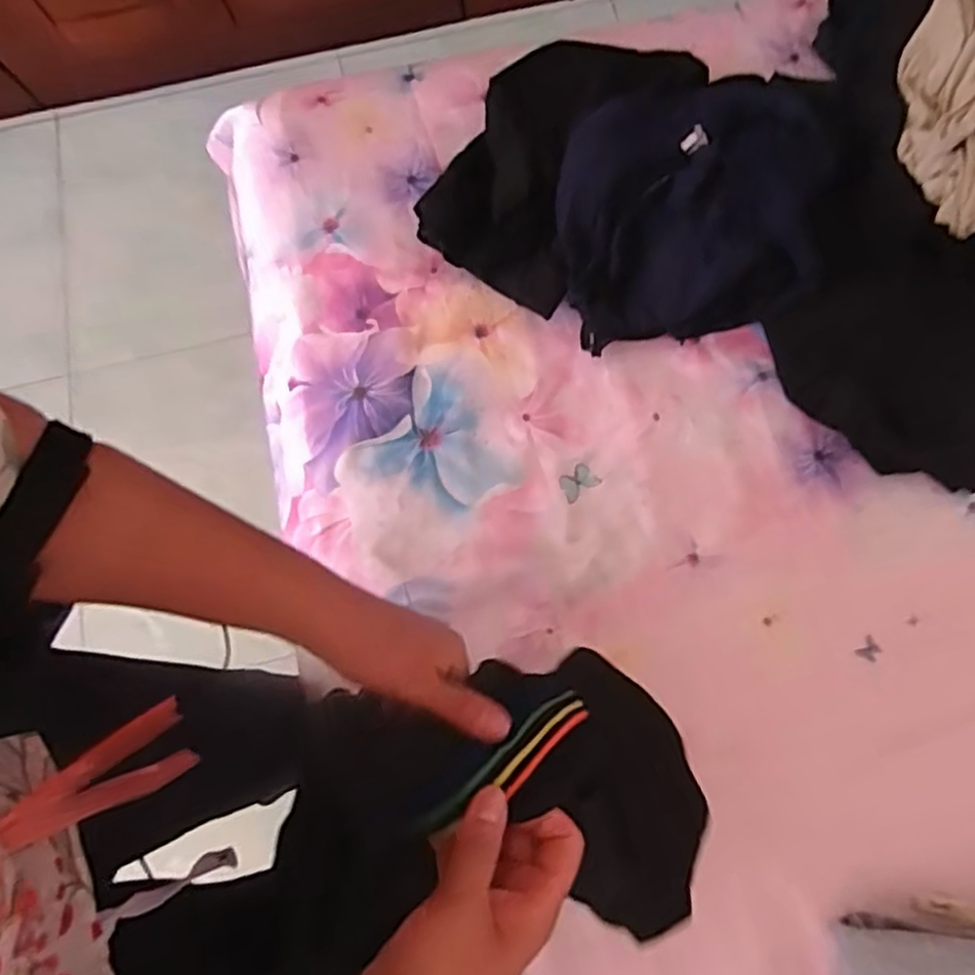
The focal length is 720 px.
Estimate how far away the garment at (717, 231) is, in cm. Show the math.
Edges: (554, 209), (833, 209)
True span ≈ 28.6 cm
Span in pixels = 833 - 554 = 279 px
Depth = focal length · true span / span in pixels = 720 · 28.6 / 279 = 73.8 cm
